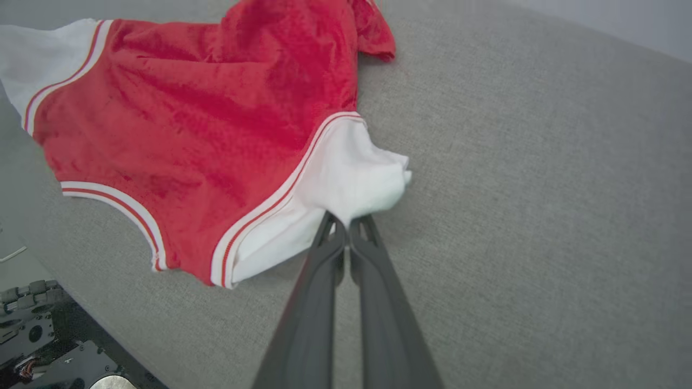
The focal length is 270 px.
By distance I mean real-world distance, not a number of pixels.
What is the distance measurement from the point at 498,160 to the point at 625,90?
0.166 meters

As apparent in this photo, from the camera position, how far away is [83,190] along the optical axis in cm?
23.2

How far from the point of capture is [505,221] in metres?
0.194

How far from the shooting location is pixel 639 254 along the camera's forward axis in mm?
181

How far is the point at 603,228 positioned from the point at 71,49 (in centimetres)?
54.2

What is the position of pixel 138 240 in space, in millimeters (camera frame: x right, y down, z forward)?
(-172, 40, 214)

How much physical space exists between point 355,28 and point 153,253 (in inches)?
9.95

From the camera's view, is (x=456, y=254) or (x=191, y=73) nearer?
(x=456, y=254)

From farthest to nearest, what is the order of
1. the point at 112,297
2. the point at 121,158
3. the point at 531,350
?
the point at 121,158 → the point at 112,297 → the point at 531,350

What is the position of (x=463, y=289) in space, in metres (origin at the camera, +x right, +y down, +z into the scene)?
(0.081, 0.067, 0.180)

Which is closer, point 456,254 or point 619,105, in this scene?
point 456,254

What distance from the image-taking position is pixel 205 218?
0.665ft

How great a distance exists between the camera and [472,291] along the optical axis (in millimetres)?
179

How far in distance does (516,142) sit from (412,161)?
0.294 feet

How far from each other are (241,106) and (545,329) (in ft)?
0.904

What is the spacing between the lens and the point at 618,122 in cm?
22.3

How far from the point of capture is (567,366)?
0.524 feet

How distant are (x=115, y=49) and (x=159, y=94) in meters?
0.090

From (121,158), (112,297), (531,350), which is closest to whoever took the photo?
(531,350)

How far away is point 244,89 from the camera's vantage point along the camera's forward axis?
21.3 centimetres

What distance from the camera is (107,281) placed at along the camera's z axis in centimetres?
20.9

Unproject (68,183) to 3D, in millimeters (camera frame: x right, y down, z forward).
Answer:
(-259, -8, 235)

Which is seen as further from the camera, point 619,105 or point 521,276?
point 619,105
